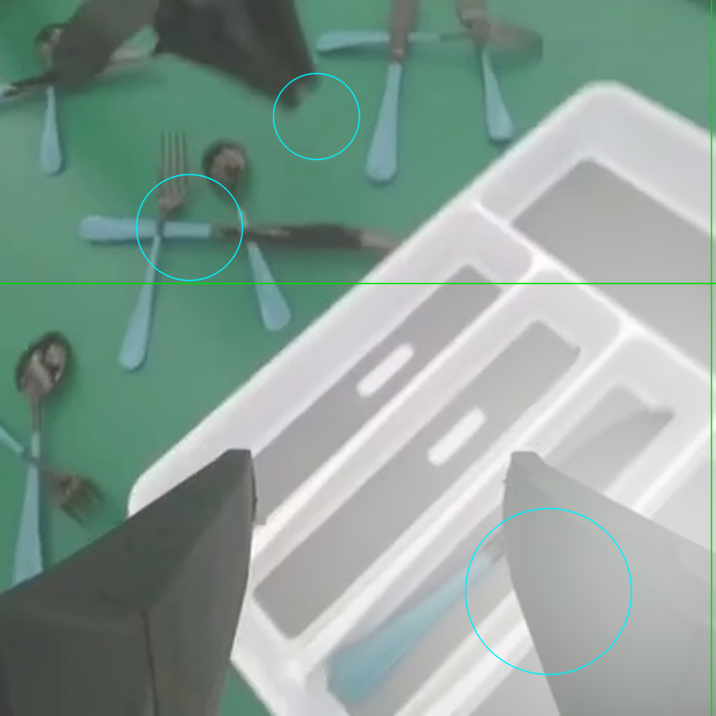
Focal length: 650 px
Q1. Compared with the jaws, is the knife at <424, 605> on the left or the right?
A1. right

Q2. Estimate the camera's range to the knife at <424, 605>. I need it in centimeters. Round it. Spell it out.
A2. thirty-three centimetres

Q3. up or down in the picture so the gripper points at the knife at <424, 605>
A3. down

